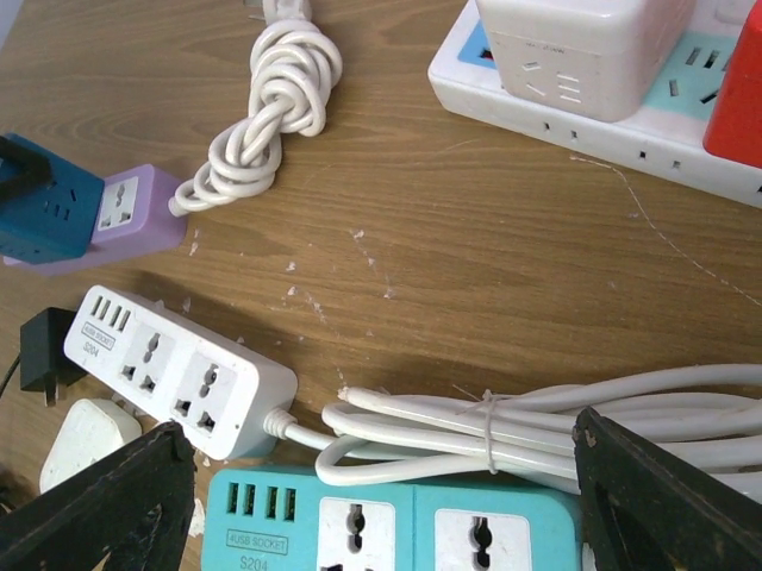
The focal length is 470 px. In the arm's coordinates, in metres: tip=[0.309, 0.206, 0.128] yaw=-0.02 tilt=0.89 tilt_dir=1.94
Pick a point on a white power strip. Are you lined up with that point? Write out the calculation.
White power strip: at (183, 374)
Spot straight below the gripper: (482, 448)
Offset right in the image ≈ -0.154 m
Offset up in the image ≈ 0.038 m
Image right, in the arm's axes = (cos(yaw), sin(yaw)) = (cos(-0.02), sin(-0.02)) = (1.000, -0.020)
Image up, in the arm's axes = (-sin(yaw), cos(yaw)) = (0.020, 1.000)
Move = offset right · image right + offset up · image up = -0.154 · (1.000, -0.020) + 0.038 · (0.020, 1.000) = (-0.153, 0.041) m
Goal = tip + move = (0.309, 0.206) + (-0.153, 0.041) = (0.156, 0.247) m
Distance to move = √((-0.153)² + 0.041²) = 0.158 m
Lined up (within 0.02 m)? 0.158 ≥ 0.02, so no
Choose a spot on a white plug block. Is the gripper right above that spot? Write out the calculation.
White plug block: at (97, 428)
Spot straight below the gripper: (482, 448)
Offset right in the image ≈ -0.237 m
Offset up in the image ≈ 0.013 m
Image right, in the arm's axes = (cos(yaw), sin(yaw)) = (cos(-0.02), sin(-0.02)) = (1.000, -0.020)
Image up, in the arm's axes = (-sin(yaw), cos(yaw)) = (0.020, 1.000)
Move = offset right · image right + offset up · image up = -0.237 · (1.000, -0.020) + 0.013 · (0.020, 1.000) = (-0.237, 0.018) m
Goal = tip + move = (0.309, 0.206) + (-0.237, 0.018) = (0.072, 0.224) m
Distance to move = √((-0.237)² + 0.018²) = 0.238 m
Lined up (within 0.02 m)? 0.238 ≥ 0.02, so no
